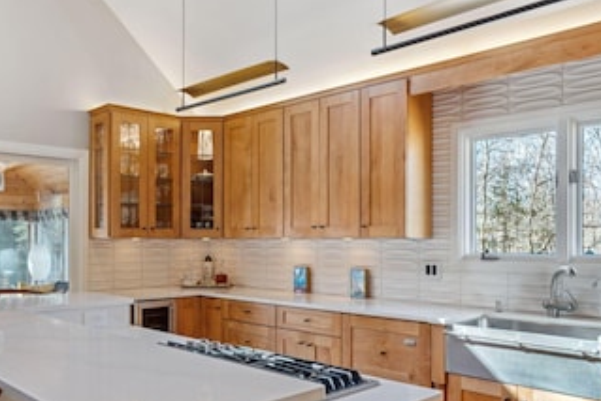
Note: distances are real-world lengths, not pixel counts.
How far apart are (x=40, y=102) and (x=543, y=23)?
11.5 feet

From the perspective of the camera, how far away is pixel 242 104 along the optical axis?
16.9ft

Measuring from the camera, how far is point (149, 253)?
5084 millimetres

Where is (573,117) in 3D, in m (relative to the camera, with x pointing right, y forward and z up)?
(1.56, 3.64, 0.47)

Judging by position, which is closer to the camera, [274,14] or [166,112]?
[274,14]

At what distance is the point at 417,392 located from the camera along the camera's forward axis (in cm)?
169

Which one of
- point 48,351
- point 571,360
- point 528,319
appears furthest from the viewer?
point 528,319

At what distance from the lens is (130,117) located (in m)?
4.60

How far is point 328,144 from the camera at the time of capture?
4334 mm

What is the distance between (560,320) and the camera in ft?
11.1

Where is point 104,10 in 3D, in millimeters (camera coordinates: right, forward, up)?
(-1691, 4829, 1621)

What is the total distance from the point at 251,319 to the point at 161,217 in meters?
1.22

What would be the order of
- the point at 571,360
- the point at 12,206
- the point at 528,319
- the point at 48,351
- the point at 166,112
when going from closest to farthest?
the point at 48,351, the point at 571,360, the point at 528,319, the point at 12,206, the point at 166,112

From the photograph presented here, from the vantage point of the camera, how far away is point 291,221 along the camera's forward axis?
4.53 meters

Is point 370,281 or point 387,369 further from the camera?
point 370,281

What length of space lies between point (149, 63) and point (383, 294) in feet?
9.55

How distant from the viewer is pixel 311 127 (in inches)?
175

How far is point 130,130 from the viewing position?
15.2ft

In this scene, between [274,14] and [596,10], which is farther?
[274,14]

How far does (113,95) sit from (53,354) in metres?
3.81

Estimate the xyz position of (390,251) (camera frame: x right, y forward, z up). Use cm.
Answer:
(64, 431, -38)

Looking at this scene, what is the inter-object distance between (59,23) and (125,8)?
60cm

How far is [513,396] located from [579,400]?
0.98 ft
